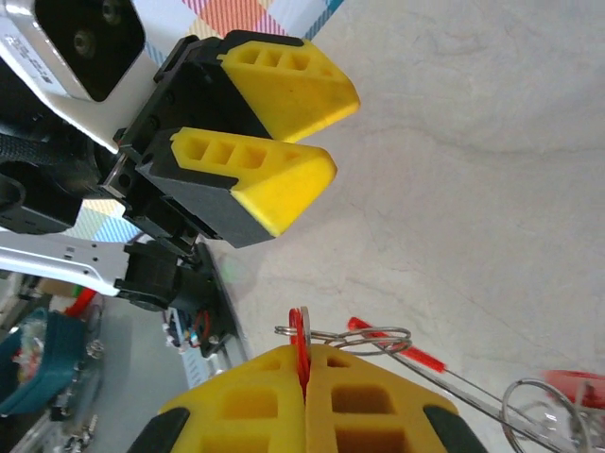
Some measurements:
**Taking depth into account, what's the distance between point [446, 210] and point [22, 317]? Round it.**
133 cm

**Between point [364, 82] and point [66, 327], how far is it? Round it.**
77 cm

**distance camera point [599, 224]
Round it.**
30 cm

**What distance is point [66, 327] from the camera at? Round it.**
79 cm

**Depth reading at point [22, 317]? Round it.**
117 cm

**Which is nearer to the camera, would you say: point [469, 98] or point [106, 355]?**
point [469, 98]

